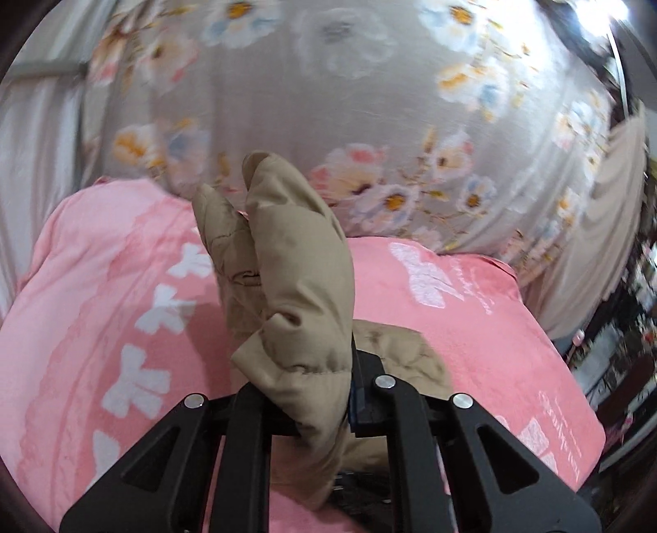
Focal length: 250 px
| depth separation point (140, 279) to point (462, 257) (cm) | 48 |
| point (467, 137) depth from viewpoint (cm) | 59 |
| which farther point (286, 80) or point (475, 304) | point (475, 304) |
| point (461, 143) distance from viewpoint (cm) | 60 |
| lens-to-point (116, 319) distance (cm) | 31 |
